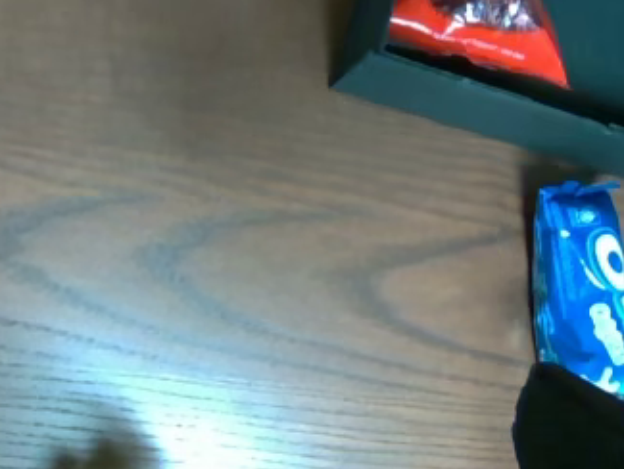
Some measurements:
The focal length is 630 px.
> Taking max over x of the image's centre point and the blue Oreo pack, which would be picked, the object or the centre?
The object.
> Would pulling the blue Oreo pack to the right bring it closer to the centre of the photo?
No.
